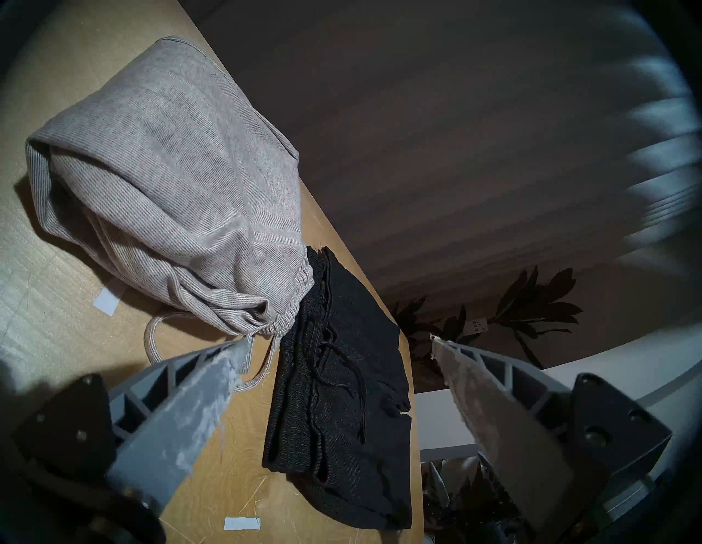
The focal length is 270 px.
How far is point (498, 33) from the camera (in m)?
0.65
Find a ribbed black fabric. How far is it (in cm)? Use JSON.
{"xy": [337, 433], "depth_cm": 31.8}
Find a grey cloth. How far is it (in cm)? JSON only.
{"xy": [164, 174], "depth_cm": 13.7}
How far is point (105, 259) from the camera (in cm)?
14.6
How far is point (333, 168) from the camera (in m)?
1.00
